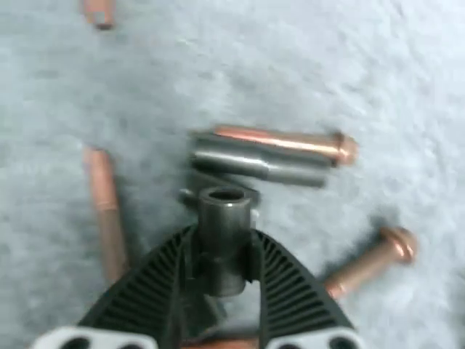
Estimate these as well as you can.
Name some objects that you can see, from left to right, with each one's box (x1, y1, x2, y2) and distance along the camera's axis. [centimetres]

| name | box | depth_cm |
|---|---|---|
| copper metal pin | [85, 149, 129, 284] | 12.8 |
| copper metal pin | [214, 125, 358, 166] | 16.8 |
| copper metal pin | [325, 228, 417, 298] | 15.7 |

